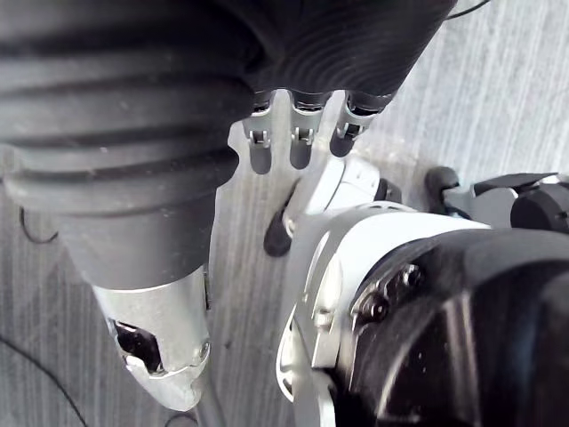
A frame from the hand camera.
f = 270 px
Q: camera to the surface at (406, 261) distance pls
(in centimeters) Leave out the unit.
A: 9.5
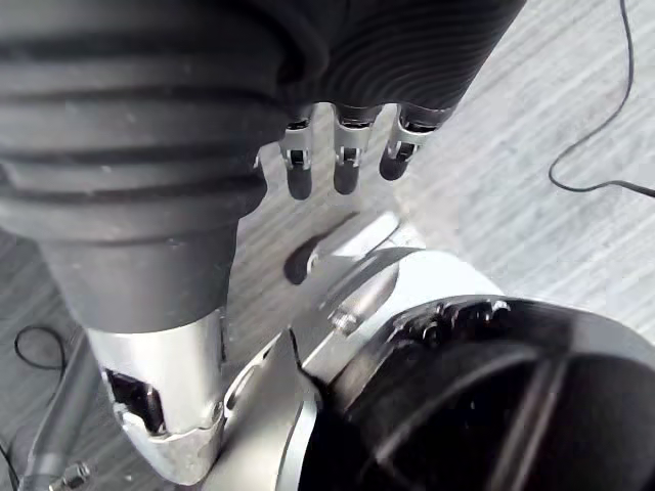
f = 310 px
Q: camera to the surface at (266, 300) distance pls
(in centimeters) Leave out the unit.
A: 61.0
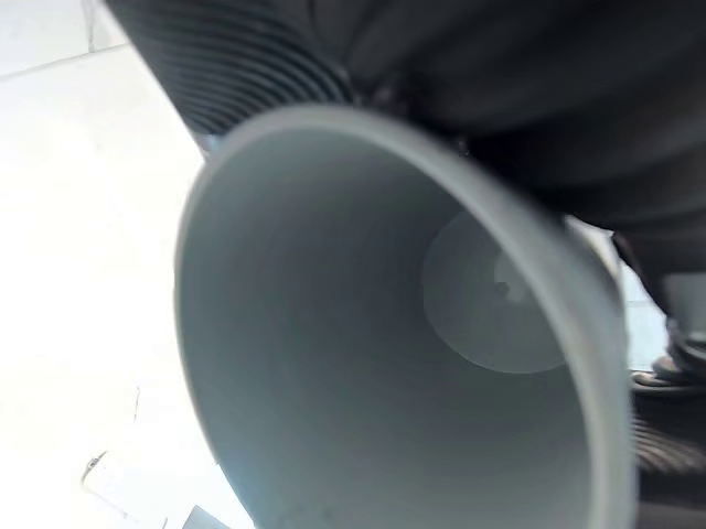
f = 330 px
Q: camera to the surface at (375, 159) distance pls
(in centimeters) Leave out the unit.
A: 8.0
